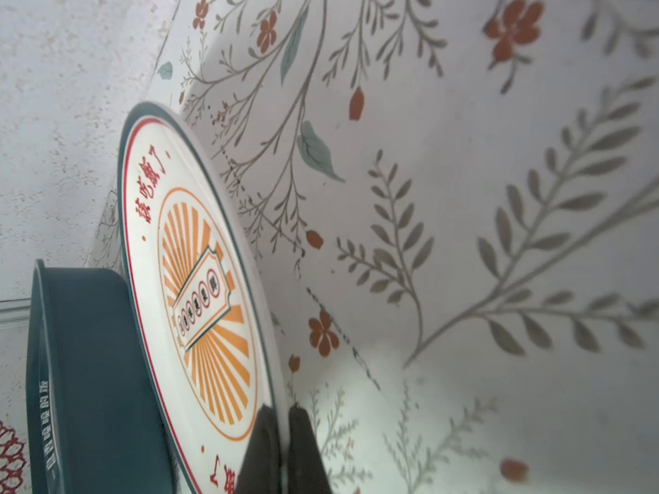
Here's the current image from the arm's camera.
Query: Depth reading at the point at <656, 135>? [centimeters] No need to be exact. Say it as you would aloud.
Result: Seven centimetres
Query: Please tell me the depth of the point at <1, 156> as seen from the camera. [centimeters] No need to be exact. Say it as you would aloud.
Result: Twenty-nine centimetres
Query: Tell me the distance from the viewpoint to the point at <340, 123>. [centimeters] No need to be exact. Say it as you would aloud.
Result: Twelve centimetres
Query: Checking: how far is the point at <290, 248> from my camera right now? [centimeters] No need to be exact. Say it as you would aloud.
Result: Fourteen centimetres
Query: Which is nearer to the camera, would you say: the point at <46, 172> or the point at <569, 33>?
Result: The point at <569, 33>
